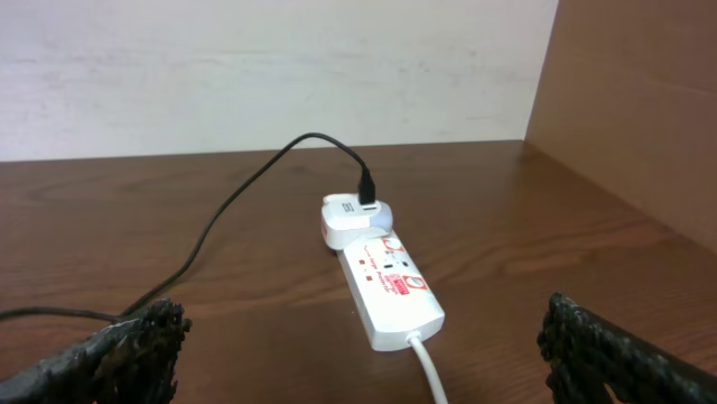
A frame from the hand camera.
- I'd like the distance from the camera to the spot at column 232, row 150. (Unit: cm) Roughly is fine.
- 59 centimeters or so.
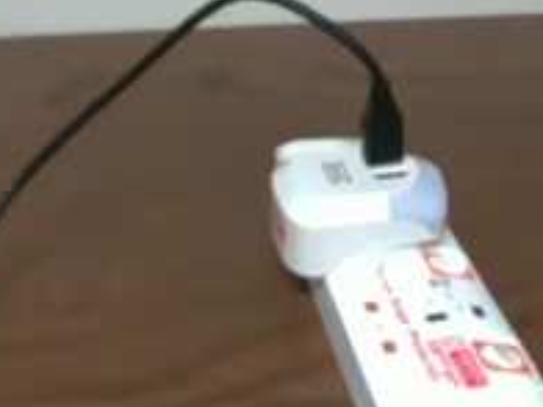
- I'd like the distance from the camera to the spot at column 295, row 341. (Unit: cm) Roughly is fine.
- 36 centimeters or so.
